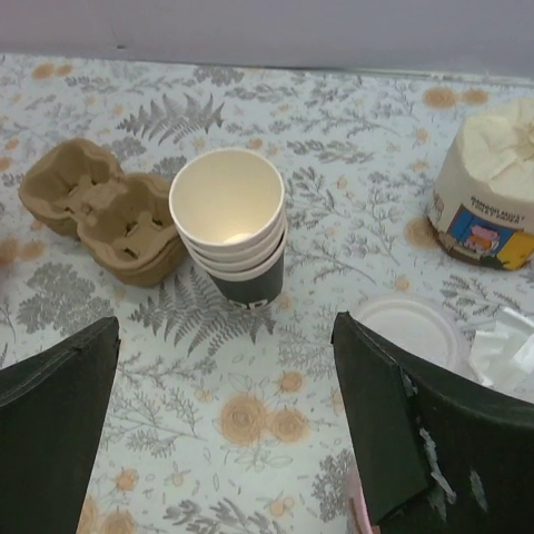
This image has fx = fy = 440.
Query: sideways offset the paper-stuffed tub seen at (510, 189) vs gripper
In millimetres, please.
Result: Right 216 mm
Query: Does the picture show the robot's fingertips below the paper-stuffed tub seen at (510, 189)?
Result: Yes
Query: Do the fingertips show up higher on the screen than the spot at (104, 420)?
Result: Yes
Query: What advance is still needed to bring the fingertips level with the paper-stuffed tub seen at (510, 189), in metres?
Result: 0.182 m
